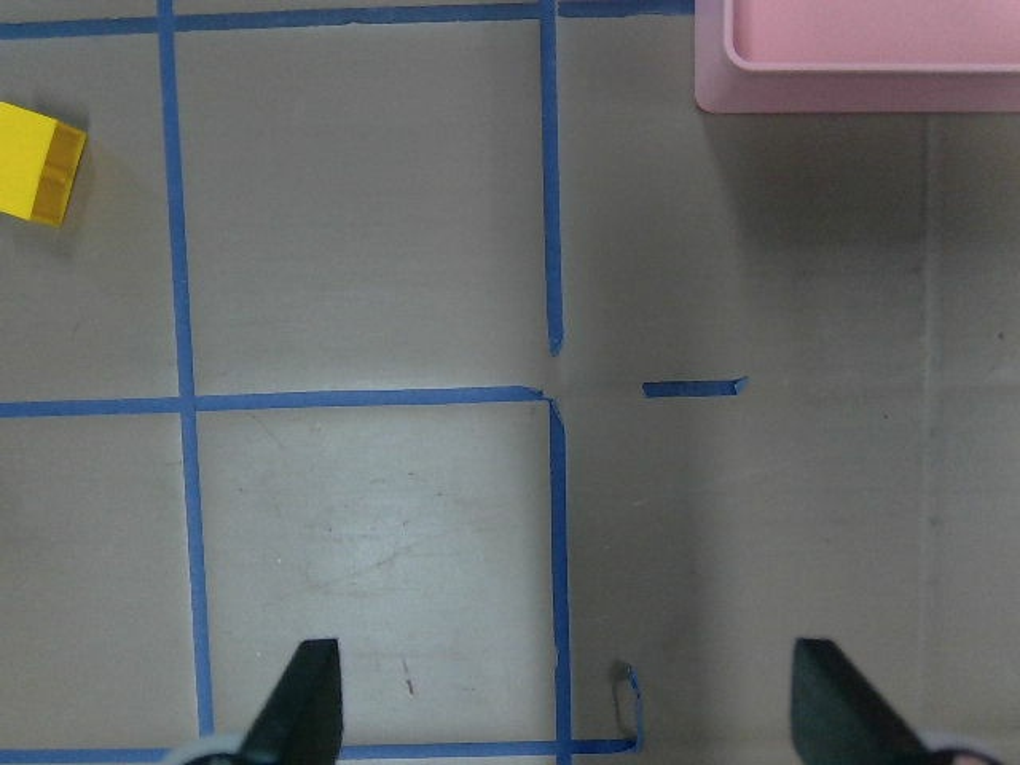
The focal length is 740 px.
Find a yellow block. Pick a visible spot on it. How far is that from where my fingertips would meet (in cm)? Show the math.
Where the fingertips would meet: pixel (571, 650), depth: about 16.0 cm
Yellow block: pixel (37, 163), depth: about 44.1 cm
Forward = object depth - fingertip depth = 44.1 - 16.0 = 28.1 cm
Right of the fingertips: about -29.8 cm
Down from the fingertips: about -19.1 cm
Total distance = sqrt(forward^2 + right^2 + down^2) = sqrt(28.1^2 + (-29.8)^2 + (-19.1)^2) = 45.2 cm
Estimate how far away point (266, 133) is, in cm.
46.8
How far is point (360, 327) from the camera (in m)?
0.477
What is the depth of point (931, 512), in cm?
48.3
